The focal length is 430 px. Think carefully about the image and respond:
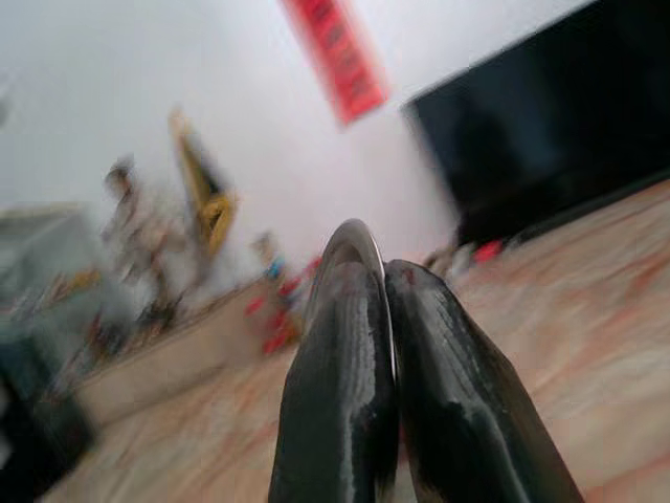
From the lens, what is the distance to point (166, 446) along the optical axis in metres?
0.916

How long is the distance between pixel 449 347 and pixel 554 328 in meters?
0.573

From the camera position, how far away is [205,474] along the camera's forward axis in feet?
2.254

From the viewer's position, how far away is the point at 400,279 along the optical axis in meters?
0.082

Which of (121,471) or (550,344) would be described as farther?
(121,471)

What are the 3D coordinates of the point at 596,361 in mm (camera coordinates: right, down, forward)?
(284, 126, 450)

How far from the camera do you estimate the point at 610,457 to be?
1.089 feet

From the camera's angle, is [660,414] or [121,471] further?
[121,471]

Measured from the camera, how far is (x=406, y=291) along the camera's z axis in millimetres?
78

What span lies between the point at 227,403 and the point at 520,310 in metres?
0.688

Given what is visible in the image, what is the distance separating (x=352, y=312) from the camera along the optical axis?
2.80 inches

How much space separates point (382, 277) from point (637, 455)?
0.358 metres

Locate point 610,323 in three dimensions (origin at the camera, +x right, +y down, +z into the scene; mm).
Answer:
(334, 95, 501)

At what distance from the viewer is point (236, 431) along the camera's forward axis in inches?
31.61

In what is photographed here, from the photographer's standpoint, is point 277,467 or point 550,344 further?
point 550,344

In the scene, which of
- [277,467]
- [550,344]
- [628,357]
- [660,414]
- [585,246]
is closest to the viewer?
[277,467]

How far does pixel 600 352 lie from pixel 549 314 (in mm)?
144

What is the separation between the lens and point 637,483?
0.301 metres

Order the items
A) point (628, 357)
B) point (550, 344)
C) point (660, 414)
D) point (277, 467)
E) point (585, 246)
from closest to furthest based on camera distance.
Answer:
1. point (277, 467)
2. point (660, 414)
3. point (628, 357)
4. point (550, 344)
5. point (585, 246)

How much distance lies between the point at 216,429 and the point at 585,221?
3.014 feet

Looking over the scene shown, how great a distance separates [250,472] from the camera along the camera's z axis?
613mm

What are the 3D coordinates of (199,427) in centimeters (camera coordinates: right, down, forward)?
(-29.7, 40.7, 93.3)

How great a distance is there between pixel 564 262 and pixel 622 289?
0.232 meters
